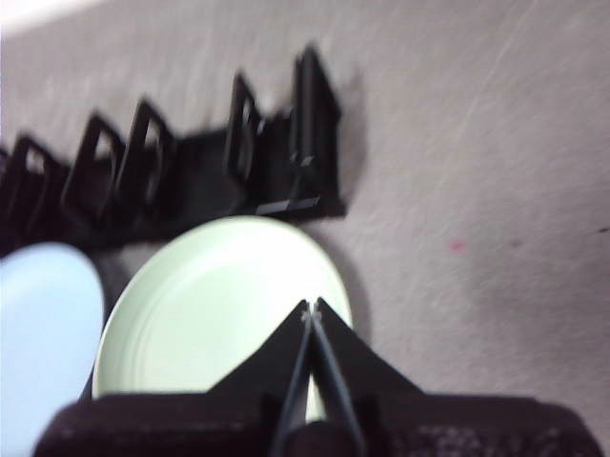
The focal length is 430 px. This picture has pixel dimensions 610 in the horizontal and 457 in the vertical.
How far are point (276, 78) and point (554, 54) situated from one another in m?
0.255

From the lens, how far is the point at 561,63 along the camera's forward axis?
1.119 feet

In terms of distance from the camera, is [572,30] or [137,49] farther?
[137,49]

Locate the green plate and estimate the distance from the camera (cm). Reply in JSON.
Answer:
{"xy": [220, 305], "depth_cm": 34.8}

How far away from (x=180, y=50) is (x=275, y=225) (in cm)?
32.8

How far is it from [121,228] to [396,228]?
9.82 inches

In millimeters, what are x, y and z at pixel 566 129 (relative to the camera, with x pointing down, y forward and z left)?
(-72, 315, -185)

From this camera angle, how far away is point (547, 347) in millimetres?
257

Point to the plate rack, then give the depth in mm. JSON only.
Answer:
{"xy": [304, 124], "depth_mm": 302}

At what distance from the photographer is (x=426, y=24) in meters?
0.414

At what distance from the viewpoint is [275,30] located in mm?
491

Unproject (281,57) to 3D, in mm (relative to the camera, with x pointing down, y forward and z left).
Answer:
(-183, 465, 33)

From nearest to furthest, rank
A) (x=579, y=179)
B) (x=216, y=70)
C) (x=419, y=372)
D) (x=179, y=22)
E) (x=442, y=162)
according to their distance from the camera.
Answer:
1. (x=419, y=372)
2. (x=579, y=179)
3. (x=442, y=162)
4. (x=216, y=70)
5. (x=179, y=22)

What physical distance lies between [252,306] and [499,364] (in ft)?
0.588

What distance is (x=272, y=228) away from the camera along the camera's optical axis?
33.6 cm

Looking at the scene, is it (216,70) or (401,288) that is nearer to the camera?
(401,288)

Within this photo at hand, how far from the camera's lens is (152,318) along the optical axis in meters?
0.364

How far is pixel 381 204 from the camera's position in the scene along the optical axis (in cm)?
33.9

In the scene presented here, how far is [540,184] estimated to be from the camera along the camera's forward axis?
303 millimetres
